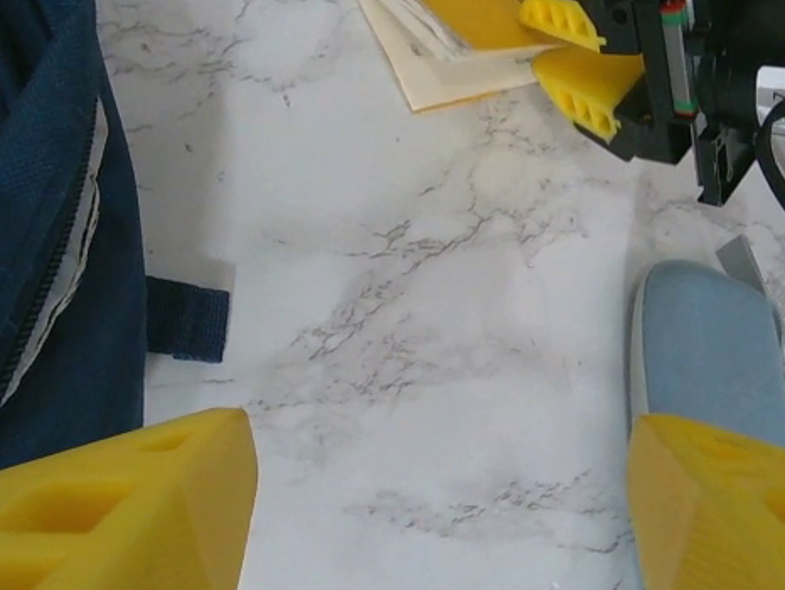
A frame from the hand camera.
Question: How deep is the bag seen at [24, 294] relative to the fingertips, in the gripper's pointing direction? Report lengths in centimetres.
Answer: Projected onto the approach axis, the distance from the fingertips to the bag seen at [24, 294] comes to 2.7 cm.

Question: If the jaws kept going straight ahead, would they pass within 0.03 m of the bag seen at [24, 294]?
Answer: no

